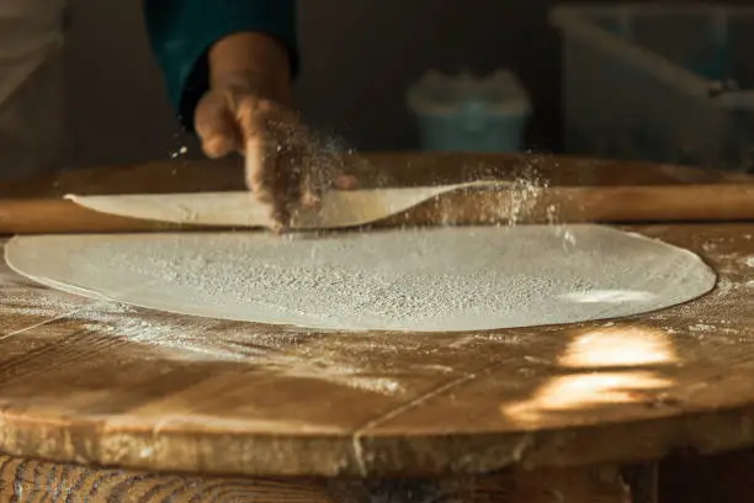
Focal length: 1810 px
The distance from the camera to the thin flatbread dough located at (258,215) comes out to 1.60 metres.
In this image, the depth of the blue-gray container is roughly 2.33 metres.
